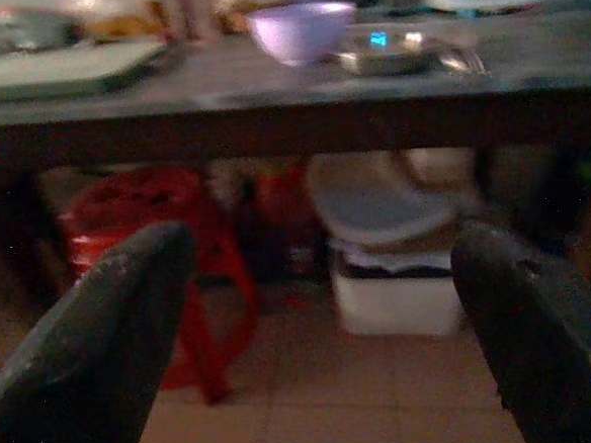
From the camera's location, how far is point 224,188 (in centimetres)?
103.9

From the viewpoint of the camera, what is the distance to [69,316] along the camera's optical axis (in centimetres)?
6.2

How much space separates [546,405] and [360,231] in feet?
2.684

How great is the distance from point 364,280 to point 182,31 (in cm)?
61.3

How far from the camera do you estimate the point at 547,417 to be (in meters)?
0.065

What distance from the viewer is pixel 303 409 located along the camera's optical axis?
2.873 ft

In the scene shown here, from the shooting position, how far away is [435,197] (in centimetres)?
93.7

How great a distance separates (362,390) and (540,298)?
0.910 metres

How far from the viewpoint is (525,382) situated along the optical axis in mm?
70

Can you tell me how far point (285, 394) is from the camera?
90.5 cm

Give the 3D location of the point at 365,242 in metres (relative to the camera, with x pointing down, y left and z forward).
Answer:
(0.044, -0.150, 0.880)

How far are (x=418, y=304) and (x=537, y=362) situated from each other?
89.9 centimetres

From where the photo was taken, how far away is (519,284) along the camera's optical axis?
71 mm

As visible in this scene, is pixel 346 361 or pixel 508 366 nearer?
pixel 508 366

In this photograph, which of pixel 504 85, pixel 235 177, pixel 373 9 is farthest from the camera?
pixel 235 177

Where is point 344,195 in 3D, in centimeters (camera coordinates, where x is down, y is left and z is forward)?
(-6.2, -11.6, 97.8)

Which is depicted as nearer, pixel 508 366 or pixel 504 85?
pixel 508 366

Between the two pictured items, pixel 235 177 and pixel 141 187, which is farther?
pixel 235 177

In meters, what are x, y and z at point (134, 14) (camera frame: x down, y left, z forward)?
(-0.371, 0.289, 0.733)

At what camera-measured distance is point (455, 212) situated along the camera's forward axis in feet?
3.002

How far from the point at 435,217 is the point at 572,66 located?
0.492 meters

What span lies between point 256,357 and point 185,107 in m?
0.695

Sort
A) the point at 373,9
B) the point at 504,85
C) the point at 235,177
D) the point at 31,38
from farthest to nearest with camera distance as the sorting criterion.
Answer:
1. the point at 235,177
2. the point at 373,9
3. the point at 31,38
4. the point at 504,85
